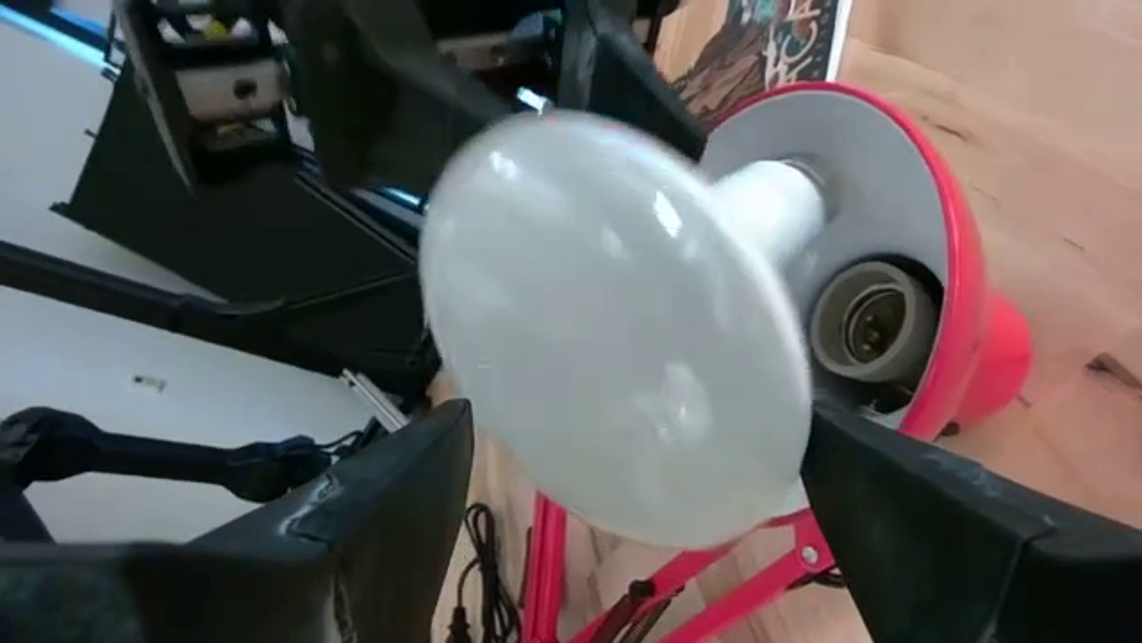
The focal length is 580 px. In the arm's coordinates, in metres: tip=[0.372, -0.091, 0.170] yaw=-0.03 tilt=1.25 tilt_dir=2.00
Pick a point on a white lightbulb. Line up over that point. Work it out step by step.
White lightbulb: at (616, 327)
Going straight down, the gripper lands at: (640, 423)
Gap right in the picture: about 0.014 m (measured parallel to the ground, though from here the point appears left of the landing spot)
Gap up in the picture: about 0.005 m
Picture right, in the arm's axes = (cos(yaw), sin(yaw)) = (cos(-0.03), sin(-0.03)) = (1.000, -0.030)
Picture up, in the arm's axes = (-sin(yaw), cos(yaw)) = (0.030, 1.000)
Move = gap right * picture right + gap up * picture up = 0.014 * (1.000, -0.030) + 0.005 * (0.030, 1.000) = (0.014, 0.005) m
New position = tip + move = (0.372, -0.091) + (0.014, 0.005) = (0.386, -0.086) m
Length of the move = sqrt(0.014^2 + 0.005^2) = 0.015 m
Lined up before moving (within 0.02 m)? 0.015 < 0.02, so yes
